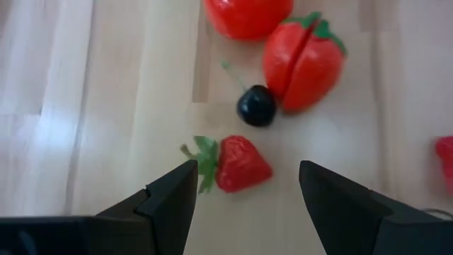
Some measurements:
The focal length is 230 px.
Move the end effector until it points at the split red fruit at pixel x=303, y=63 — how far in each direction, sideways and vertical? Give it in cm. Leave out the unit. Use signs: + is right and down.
(2.6, -4.8)
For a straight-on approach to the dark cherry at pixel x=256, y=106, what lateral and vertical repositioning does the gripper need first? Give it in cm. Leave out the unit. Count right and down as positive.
(0.6, -2.3)
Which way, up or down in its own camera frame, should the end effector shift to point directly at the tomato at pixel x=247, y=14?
up
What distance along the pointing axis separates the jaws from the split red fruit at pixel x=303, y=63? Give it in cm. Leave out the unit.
1.7
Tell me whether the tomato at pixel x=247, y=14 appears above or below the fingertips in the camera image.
above
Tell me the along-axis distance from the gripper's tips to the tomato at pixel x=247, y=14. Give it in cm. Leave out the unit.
4.2
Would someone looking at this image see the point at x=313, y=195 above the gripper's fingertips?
no
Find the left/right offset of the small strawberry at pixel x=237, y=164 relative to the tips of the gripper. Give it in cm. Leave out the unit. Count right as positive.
-0.5
